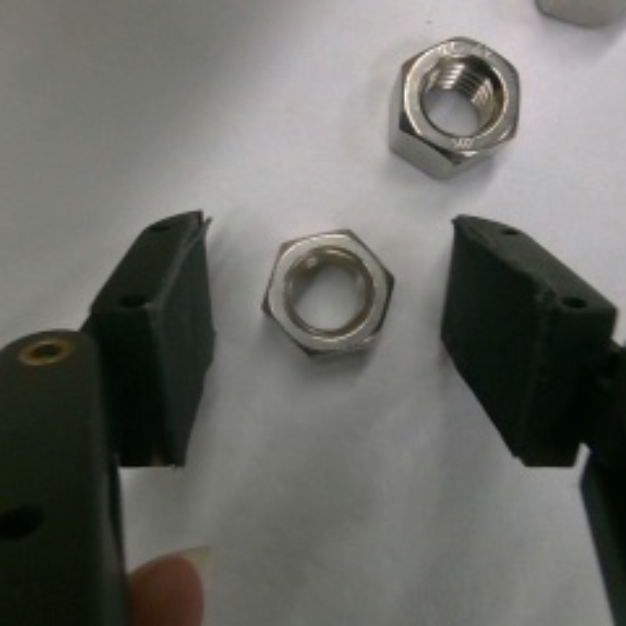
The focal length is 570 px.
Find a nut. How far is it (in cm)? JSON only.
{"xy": [457, 66], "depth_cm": 10.0}
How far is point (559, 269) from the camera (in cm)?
7.7
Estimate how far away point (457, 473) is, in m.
0.11
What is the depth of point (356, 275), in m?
0.11
